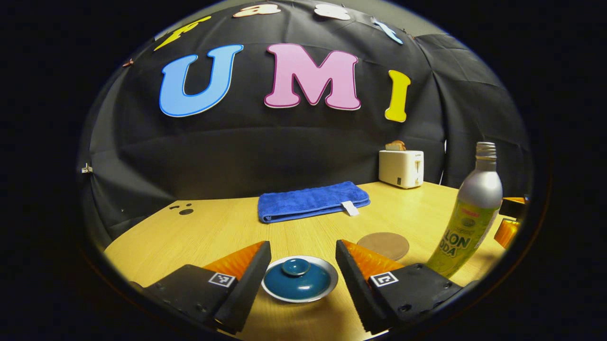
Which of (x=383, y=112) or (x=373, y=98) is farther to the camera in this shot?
(x=383, y=112)

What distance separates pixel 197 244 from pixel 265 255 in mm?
231

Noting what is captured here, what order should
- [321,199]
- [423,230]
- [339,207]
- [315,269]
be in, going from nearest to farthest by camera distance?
[315,269] < [423,230] < [339,207] < [321,199]

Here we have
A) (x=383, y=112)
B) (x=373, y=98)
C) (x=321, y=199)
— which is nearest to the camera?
(x=321, y=199)

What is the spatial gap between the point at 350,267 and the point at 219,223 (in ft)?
1.21

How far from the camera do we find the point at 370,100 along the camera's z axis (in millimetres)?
506

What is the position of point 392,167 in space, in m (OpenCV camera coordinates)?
(0.388, -0.029, 0.573)

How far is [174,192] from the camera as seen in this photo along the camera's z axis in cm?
45.4

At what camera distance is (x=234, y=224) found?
1.118ft

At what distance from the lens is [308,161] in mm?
551

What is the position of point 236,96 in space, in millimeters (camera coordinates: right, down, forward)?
(-206, -277, 387)

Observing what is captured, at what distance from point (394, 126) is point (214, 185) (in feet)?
2.69

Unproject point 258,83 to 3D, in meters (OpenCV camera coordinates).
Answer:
(-0.139, -0.328, 0.387)

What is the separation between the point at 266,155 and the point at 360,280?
48.3cm

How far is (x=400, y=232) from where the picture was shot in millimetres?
239

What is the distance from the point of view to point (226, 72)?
333 millimetres

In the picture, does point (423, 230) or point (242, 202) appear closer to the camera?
point (423, 230)

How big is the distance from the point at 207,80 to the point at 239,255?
538 mm

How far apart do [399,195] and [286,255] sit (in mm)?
451

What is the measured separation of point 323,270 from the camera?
0.12 metres

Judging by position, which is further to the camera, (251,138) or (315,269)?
(251,138)

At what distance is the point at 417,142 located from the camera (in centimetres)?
64.3

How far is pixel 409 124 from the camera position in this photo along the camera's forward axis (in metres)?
0.59
